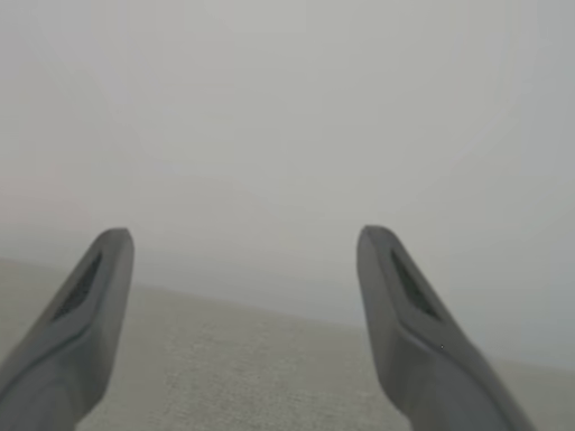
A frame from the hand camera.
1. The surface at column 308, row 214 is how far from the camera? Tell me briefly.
The range from the camera to the surface at column 308, row 214 is 22.6 inches.
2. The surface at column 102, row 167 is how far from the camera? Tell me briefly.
The range from the camera to the surface at column 102, row 167 is 24.0 inches.
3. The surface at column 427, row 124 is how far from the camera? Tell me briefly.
The range from the camera to the surface at column 427, row 124 is 19.9 inches.
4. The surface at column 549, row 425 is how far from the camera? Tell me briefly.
The range from the camera to the surface at column 549, row 425 is 14.6 inches.
